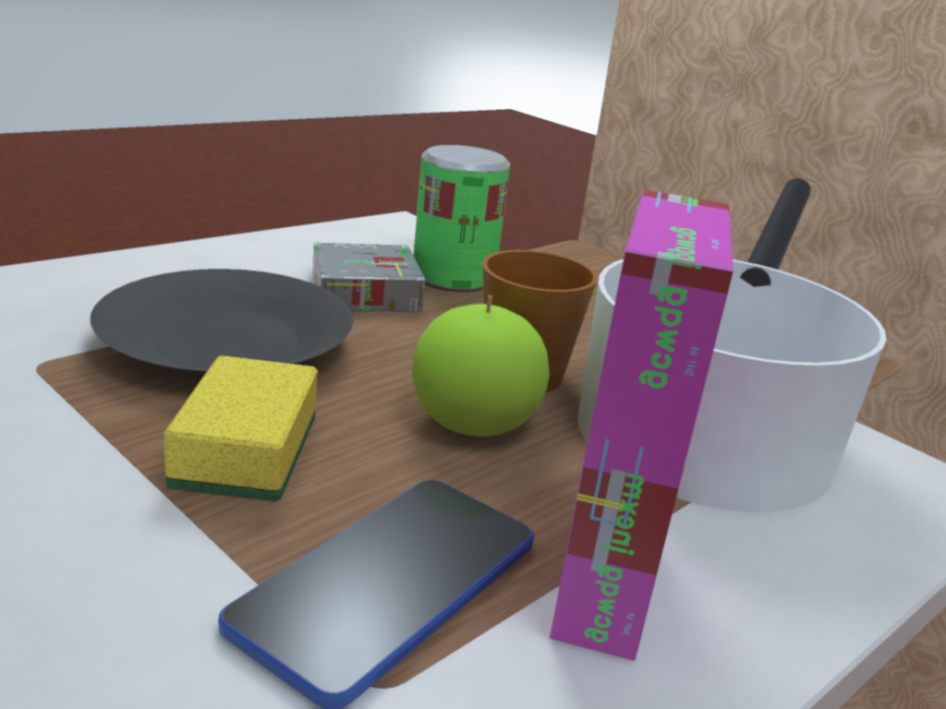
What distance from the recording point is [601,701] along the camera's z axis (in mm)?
371

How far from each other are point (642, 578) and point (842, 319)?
28.4 centimetres

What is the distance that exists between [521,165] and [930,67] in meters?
4.36

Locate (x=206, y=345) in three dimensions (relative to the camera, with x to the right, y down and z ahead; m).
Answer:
(-0.182, -0.006, 0.612)

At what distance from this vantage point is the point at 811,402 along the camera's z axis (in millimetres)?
482

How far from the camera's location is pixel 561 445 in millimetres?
553

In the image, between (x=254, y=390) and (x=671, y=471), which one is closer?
(x=671, y=471)

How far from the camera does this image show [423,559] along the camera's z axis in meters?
0.43

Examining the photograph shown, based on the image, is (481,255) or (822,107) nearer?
(481,255)

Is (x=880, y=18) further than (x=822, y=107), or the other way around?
(x=822, y=107)

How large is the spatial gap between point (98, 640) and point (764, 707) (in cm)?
27.9

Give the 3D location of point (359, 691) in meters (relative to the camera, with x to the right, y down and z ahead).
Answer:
(-0.045, 0.134, 0.355)

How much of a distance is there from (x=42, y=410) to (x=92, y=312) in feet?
0.31

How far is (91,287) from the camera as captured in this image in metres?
0.69

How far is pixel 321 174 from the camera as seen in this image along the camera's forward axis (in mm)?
4459

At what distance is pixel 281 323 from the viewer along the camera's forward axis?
658 millimetres

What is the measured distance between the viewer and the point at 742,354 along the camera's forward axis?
63.6cm
